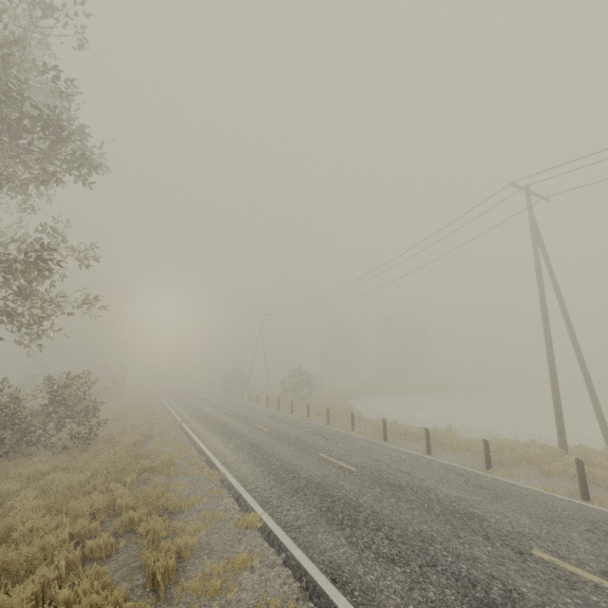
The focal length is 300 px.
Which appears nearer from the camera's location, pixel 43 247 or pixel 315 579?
pixel 315 579

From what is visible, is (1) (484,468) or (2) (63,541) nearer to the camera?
(2) (63,541)

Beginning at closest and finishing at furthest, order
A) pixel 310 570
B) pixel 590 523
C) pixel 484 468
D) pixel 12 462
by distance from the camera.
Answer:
pixel 310 570 < pixel 590 523 < pixel 484 468 < pixel 12 462

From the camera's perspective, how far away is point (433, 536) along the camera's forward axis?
6.07 meters

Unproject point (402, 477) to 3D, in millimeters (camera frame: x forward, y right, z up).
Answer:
(9289, 3004, -5298)

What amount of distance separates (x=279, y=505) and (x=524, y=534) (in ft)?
17.4

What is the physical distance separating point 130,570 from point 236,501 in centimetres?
309

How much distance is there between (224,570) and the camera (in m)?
5.49

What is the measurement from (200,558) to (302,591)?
220 cm

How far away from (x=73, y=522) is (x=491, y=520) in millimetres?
9474

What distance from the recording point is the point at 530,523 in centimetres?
650

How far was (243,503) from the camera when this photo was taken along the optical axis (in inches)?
316

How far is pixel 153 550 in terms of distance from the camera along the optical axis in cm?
595

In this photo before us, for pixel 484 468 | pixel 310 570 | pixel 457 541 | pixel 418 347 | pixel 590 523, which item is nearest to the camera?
pixel 310 570

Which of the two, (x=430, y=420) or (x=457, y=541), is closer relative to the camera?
(x=457, y=541)

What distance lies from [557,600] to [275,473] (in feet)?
23.8

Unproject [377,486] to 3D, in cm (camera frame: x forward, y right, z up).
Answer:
(855, 207, -515)

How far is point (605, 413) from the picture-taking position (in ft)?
85.6

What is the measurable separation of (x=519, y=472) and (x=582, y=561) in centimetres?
540
